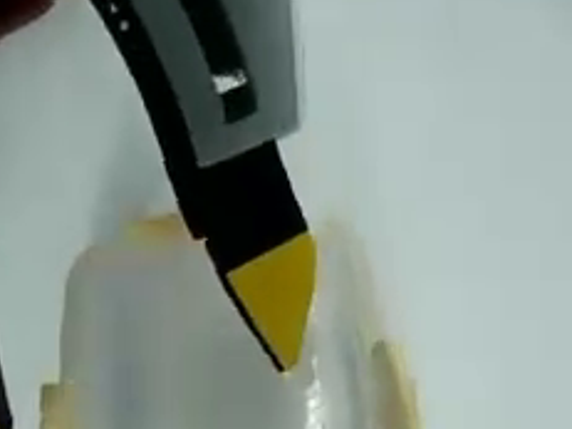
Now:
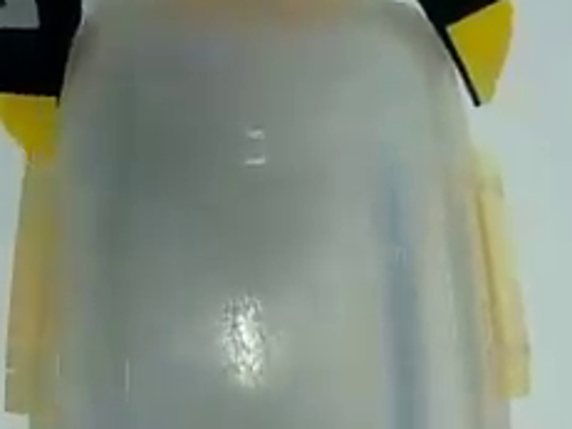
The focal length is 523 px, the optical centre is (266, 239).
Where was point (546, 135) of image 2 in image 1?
[438, 192]
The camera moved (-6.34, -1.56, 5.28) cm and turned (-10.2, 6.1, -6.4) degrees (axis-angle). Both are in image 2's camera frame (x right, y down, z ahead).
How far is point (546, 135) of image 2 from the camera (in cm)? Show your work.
Match in image 1: (438, 192)
Lens distortion: too large to triangulate
Depth ≈ 21.8 cm
